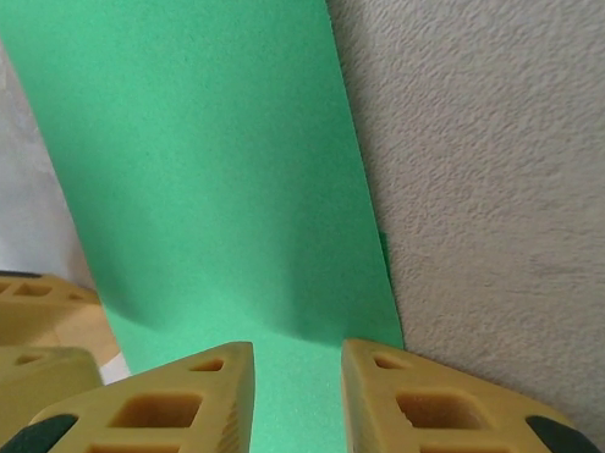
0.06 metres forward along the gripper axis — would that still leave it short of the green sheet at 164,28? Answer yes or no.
no
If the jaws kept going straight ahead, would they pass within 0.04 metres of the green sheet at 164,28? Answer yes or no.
no
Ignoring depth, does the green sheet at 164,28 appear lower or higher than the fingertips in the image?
higher
